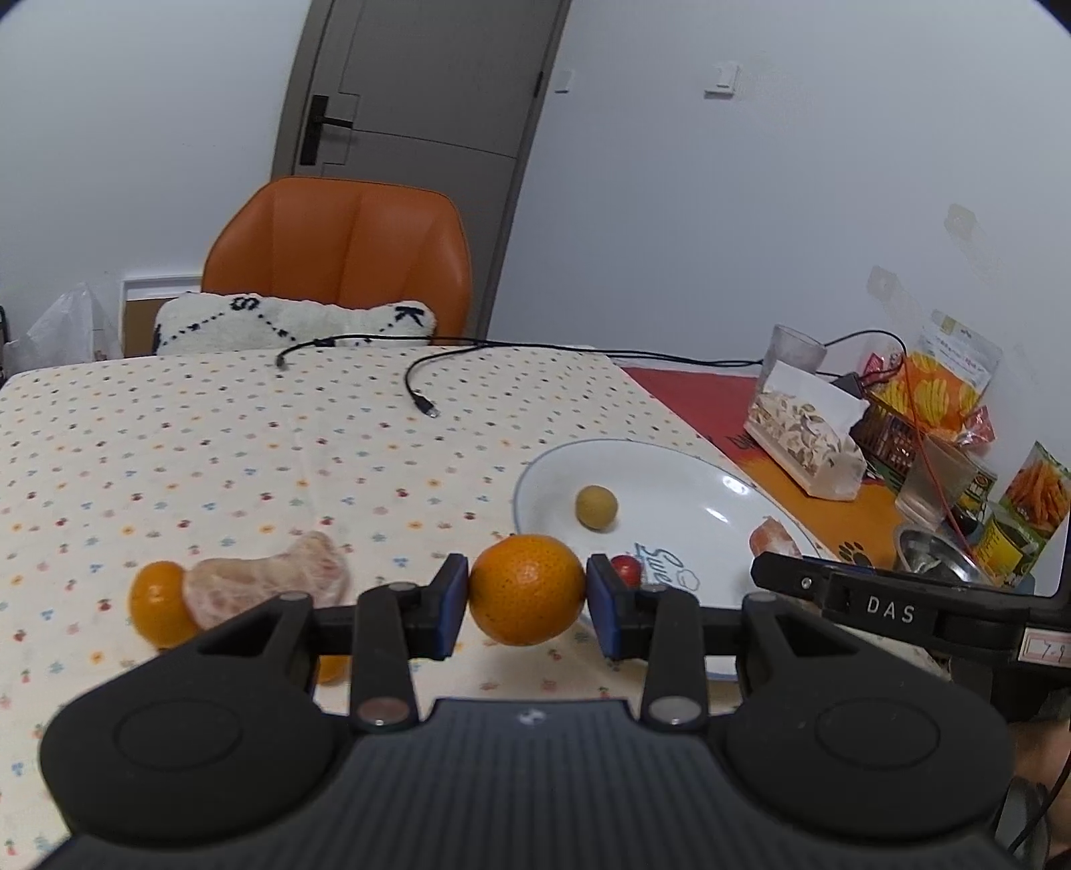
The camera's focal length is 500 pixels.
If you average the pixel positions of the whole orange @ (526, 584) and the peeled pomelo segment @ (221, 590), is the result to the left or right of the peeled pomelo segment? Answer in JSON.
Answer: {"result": "right"}
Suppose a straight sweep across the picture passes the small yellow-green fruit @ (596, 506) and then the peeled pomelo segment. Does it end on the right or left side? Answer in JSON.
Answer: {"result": "left"}
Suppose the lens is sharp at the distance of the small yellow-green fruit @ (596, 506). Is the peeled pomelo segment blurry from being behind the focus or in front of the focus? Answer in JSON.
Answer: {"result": "in front of the focus"}
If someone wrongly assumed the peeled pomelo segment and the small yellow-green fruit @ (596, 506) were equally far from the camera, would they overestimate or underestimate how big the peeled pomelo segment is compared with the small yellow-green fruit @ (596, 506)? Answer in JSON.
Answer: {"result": "overestimate"}
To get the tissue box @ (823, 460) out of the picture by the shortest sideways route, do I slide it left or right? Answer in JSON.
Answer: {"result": "right"}
